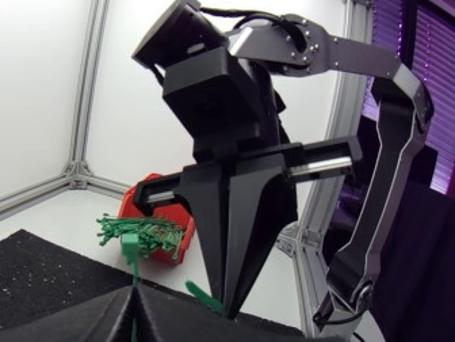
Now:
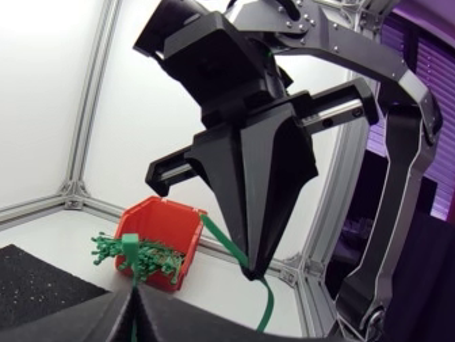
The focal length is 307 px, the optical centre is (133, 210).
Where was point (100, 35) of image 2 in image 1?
[94, 18]
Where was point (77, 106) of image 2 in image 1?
[76, 89]
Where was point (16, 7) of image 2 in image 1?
[8, 1]
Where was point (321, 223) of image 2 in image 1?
[317, 194]
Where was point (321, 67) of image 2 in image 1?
hidden
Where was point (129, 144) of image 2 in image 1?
[128, 123]
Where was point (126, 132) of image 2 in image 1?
[125, 111]
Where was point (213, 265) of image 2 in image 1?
hidden
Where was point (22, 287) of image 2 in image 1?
[35, 269]
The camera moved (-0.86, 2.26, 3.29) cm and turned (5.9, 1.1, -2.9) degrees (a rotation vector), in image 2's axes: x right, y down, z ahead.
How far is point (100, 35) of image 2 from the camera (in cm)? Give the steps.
In image 1: (94, 18)
Lens distortion: too large to triangulate
Estimated depth: about 79.8 cm
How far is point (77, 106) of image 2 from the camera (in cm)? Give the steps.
In image 1: (76, 89)
Lens distortion: too large to triangulate
Estimated depth: about 86.1 cm
